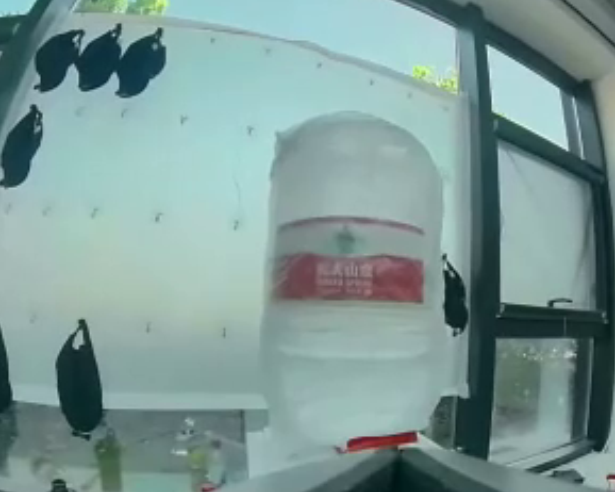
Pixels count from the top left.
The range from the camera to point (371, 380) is 35.8 cm.
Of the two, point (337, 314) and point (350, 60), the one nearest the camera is point (337, 314).
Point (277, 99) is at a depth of 114.1 cm.
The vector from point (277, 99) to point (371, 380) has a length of 105.7 cm.
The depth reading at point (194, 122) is 107.6 cm.
